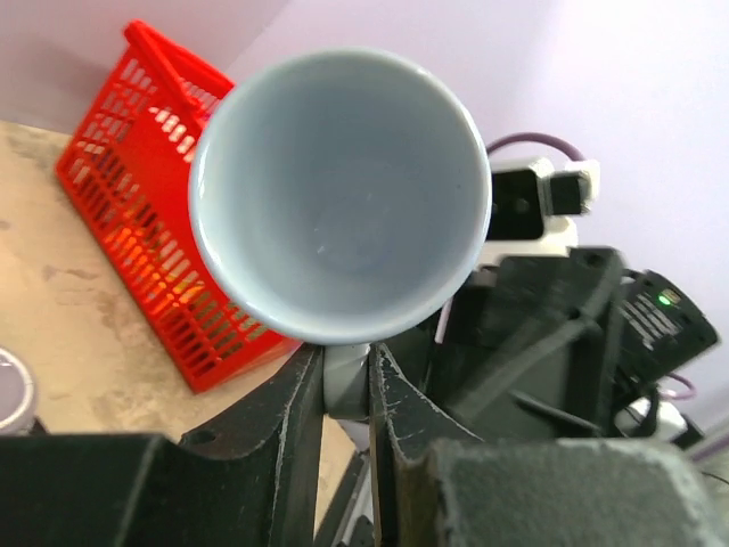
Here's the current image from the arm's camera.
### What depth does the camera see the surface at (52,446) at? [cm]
3.3 cm

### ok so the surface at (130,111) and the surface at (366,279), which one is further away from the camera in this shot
The surface at (130,111)

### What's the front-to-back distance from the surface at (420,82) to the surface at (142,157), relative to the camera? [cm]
42.8 cm

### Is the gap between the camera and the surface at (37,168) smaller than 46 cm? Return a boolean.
False

